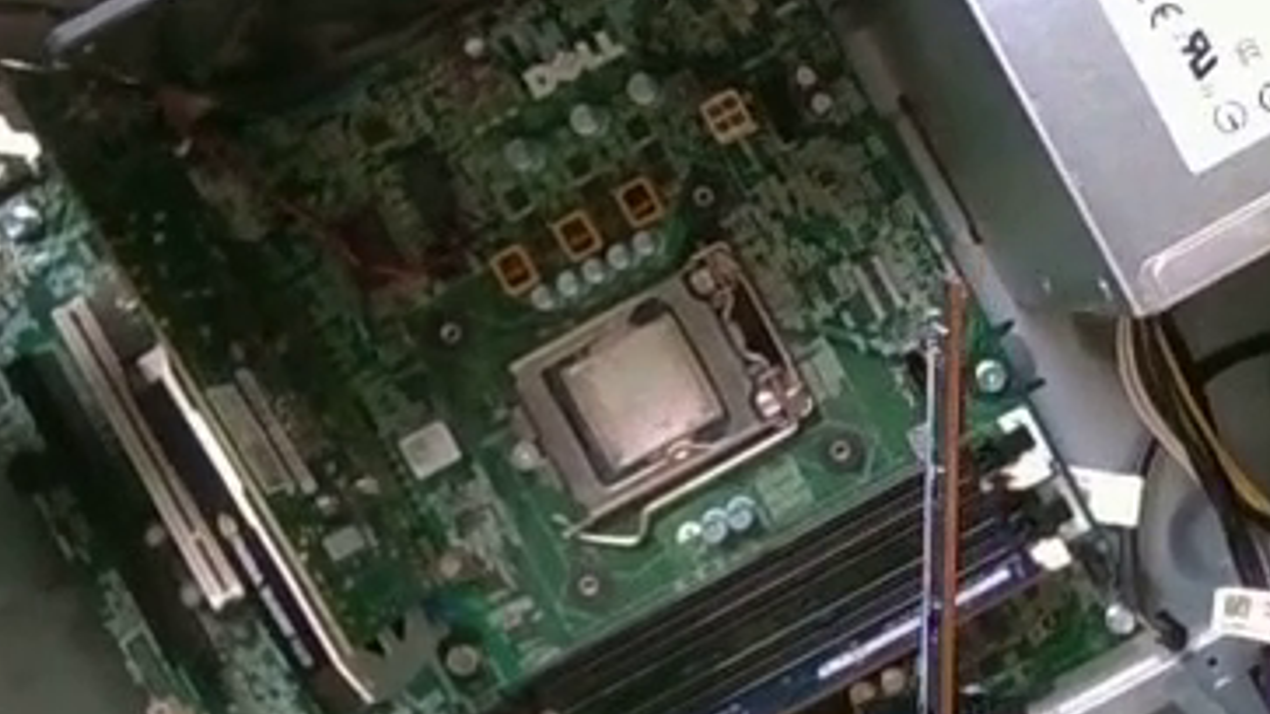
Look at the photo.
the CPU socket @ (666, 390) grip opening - 3 in
